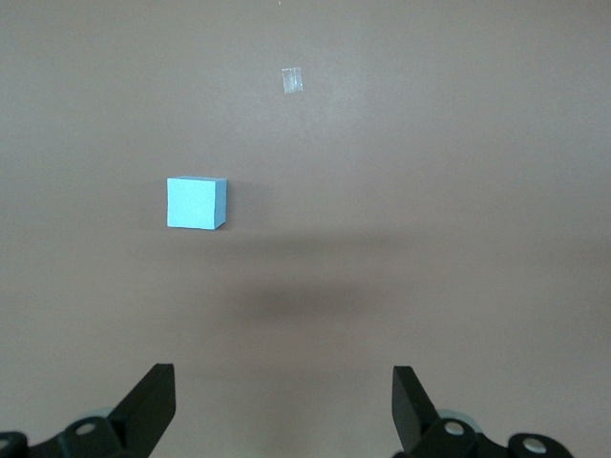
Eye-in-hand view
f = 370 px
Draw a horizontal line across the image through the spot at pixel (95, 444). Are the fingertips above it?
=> Yes.
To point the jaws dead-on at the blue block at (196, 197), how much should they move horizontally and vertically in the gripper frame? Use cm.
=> Go 12.8 cm left and 8.0 cm up.
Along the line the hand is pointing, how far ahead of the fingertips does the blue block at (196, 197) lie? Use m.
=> 0.298 m from the fingertips.
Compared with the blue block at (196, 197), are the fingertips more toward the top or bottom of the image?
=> The fingertips are nearer the bottom of the image than the blue block at (196, 197).
